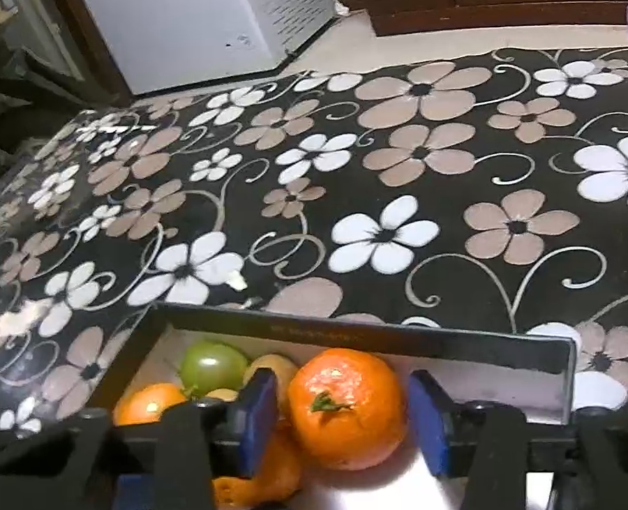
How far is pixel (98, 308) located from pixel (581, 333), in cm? ~27.3 cm
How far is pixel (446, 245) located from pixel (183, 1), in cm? ~176.6 cm
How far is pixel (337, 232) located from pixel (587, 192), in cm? ~13.4 cm
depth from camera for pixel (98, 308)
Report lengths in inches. ~12.2 in
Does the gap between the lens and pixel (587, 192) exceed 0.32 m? No
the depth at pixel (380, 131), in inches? ~13.4 in
